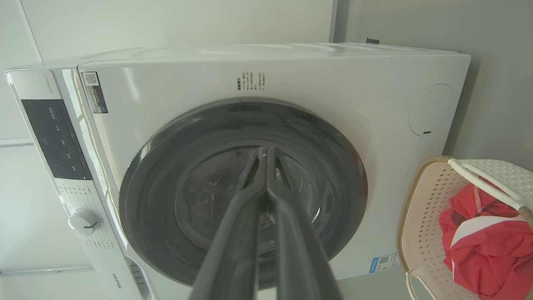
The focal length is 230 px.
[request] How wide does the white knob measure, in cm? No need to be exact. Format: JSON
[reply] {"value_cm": 6}
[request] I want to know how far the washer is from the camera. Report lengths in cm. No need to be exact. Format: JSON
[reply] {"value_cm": 41}
